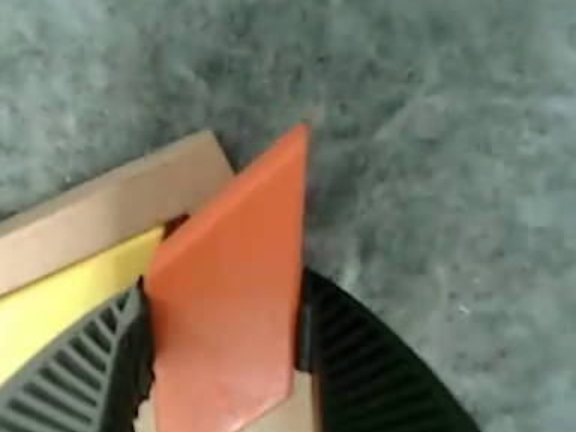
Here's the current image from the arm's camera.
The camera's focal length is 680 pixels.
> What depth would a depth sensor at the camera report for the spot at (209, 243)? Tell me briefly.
Approximately 11.1 cm.
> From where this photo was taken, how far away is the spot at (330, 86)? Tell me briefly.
Somewhere near 12.0 cm.
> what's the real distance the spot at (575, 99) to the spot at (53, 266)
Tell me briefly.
About 9.8 cm, straight-line.
